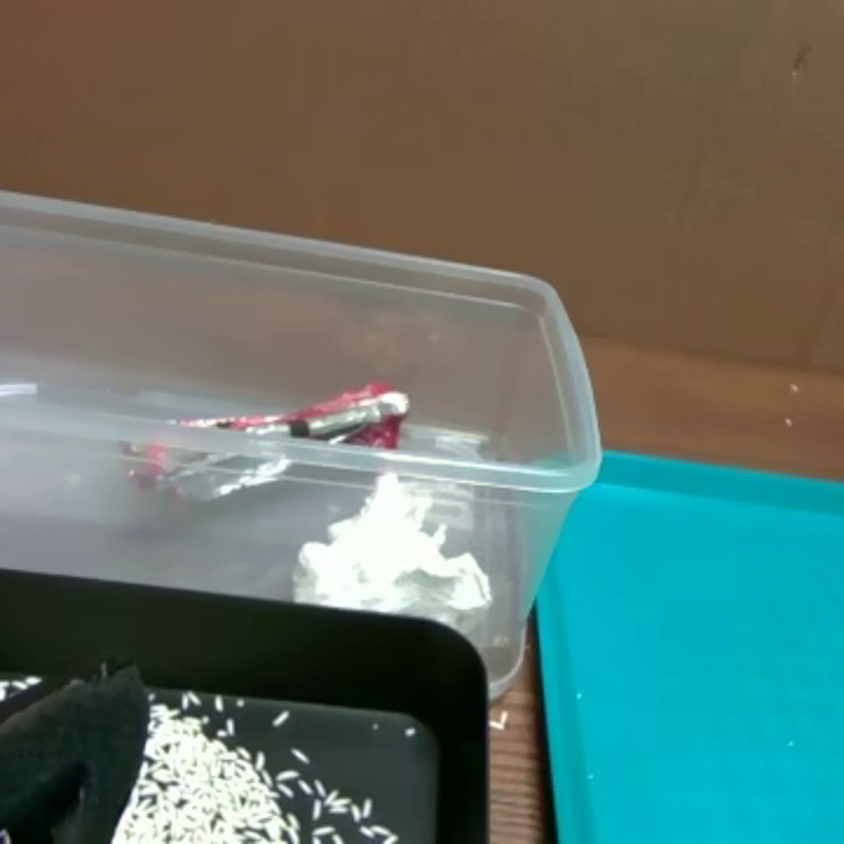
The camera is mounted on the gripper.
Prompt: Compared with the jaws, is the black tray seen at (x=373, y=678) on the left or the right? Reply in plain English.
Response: The answer is left.

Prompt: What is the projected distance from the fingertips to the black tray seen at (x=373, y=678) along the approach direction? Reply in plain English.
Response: Around 0.135 metres to go.

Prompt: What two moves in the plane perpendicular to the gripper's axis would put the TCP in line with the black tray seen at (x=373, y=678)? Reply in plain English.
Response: It's 0.050 metres to the left and 0.131 metres down in the gripper's frame.

